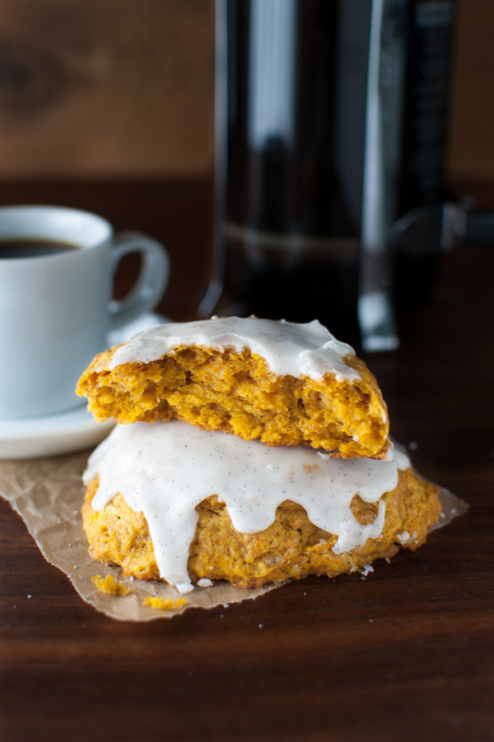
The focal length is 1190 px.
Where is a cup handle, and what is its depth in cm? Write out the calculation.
Location: (145, 278)
Endpoints: (130, 322), (146, 235)
Size in pixels = √((146 - 130)² + (322 - 235)²) = 88 px
Physical size ≈ 3.1 cm
Distance = focal length × physical size / size in pixels = 1190 × 3.1 / 88 = 41.9 cm
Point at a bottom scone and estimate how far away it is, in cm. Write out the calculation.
Location: (216, 518)
Endpoints: (85, 501), (435, 518)
Size in pixels = √((435 - 85)² + (518 - 501)²) = 350 px
Physical size ≈ 9.0 cm
Distance = focal length × physical size / size in pixels = 1190 × 9.0 / 350 = 30.6 cm
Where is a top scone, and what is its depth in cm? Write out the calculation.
Location: (244, 383)
Endpoints: (89, 366), (385, 405)
Size in pixels = √((385 - 89)² + (405 - 366)²) = 299 px
Physical size ≈ 7.7 cm
Distance = focal length × physical size / size in pixels = 1190 × 7.7 / 299 = 30.6 cm
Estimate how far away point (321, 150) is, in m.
0.408
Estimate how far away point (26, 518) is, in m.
0.325
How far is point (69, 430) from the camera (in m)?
0.351
